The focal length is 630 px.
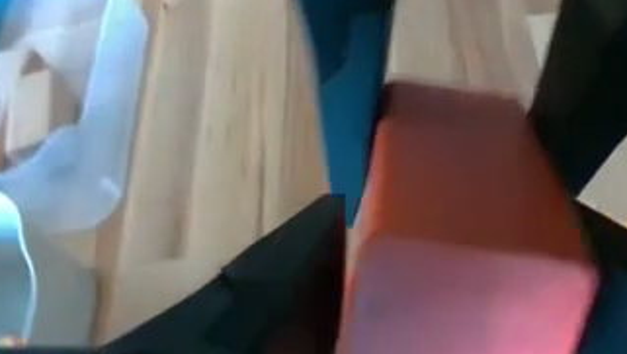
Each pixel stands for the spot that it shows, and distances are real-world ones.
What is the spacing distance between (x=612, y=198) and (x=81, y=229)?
1.012 ft

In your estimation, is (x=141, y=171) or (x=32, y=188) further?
(x=141, y=171)

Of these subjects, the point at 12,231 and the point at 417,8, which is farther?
the point at 417,8

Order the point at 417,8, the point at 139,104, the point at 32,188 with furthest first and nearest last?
1. the point at 139,104
2. the point at 417,8
3. the point at 32,188

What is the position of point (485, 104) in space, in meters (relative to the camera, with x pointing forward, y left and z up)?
(0.125, -0.035, 0.015)

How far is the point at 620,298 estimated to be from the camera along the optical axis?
0.248 ft

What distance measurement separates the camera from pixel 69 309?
35.3 cm

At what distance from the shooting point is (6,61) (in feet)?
1.580

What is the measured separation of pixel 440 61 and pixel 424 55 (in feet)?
0.039

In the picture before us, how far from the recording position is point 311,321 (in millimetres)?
81

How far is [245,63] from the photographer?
43.8cm

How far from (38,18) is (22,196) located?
0.656 feet

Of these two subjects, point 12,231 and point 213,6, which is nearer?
point 12,231

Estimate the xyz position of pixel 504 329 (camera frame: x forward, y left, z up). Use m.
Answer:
(0.084, -0.026, -0.020)

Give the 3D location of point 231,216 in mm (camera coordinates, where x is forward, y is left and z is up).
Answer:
(383, 46, -22)

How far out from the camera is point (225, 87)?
1.423 ft

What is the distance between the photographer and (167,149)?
1.385ft

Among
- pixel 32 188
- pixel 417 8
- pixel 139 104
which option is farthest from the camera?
pixel 139 104

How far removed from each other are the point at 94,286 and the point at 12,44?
0.219 m

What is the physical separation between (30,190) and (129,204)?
0.067 m

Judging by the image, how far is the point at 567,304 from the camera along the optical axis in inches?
3.20

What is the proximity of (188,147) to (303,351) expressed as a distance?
1.153ft

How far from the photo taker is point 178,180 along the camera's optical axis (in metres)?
0.408
